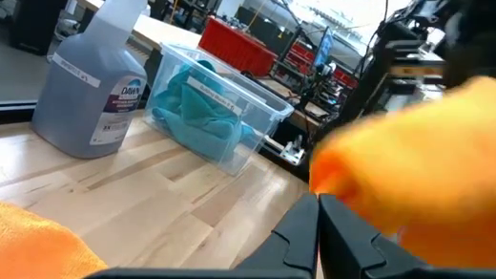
What is the Euclidean distance from the gripper fingertips to the cloth @ (473, 204)? Round it.

The fingertips are 8 centimetres from the cloth @ (473, 204).

Looking at the gripper, is the white tag @ (87, 77) off to its left or its right?

Left!

